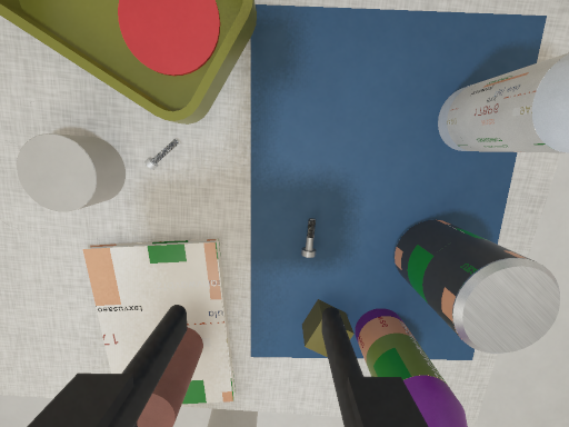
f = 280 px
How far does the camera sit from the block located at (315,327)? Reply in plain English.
The estimated depth of the block located at (315,327) from the camera is 0.277 m.
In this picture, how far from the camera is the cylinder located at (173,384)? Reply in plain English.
The cylinder located at (173,384) sits 0.235 m from the camera.
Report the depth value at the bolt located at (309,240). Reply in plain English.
The depth of the bolt located at (309,240) is 0.278 m.
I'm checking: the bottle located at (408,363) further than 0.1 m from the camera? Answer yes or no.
Yes.
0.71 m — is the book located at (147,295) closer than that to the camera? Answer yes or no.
Yes.
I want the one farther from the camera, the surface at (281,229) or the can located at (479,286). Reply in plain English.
Of the surface at (281,229) and the can located at (479,286), the one sitting further away is the surface at (281,229).
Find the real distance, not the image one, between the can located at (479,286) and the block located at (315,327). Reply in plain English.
A string stretched from the can located at (479,286) to the block located at (315,327) would measure 0.151 m.
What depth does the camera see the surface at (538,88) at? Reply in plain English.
The camera depth at the surface at (538,88) is 0.162 m.
